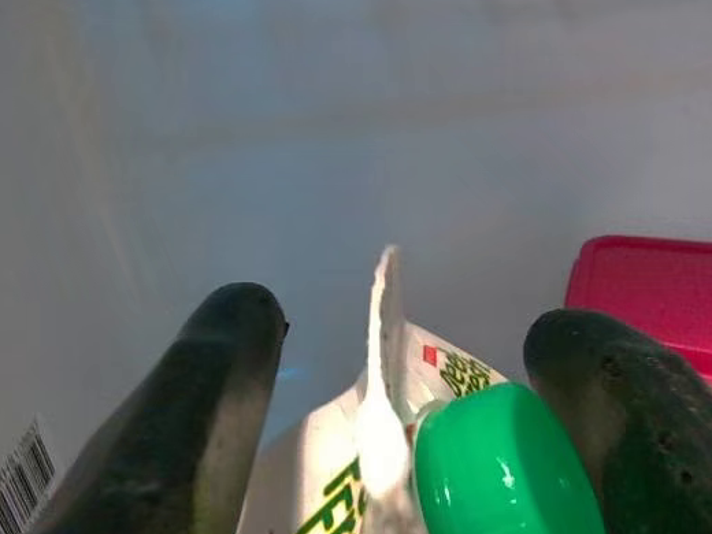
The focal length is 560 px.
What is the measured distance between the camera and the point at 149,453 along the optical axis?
58mm

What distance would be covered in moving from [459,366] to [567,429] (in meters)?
0.030

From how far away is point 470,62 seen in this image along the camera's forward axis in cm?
19.1

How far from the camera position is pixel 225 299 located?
0.090 metres

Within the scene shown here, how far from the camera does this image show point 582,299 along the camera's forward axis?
0.162 metres

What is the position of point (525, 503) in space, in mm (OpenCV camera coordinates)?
(21, 29, 68)

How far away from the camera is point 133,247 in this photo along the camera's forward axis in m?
0.191

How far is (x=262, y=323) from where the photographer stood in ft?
0.289

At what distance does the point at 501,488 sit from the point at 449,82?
154mm

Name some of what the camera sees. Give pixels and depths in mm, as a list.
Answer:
- white drink carton (323, 526): 85 mm
- green cap (508, 501): 69 mm

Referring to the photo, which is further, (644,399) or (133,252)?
(133,252)

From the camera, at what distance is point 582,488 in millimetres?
73

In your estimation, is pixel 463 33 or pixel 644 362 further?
pixel 463 33

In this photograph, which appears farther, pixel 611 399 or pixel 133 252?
pixel 133 252

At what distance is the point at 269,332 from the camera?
0.295 ft

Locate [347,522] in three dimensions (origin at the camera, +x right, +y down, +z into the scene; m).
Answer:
(-0.001, 0.039, 0.084)
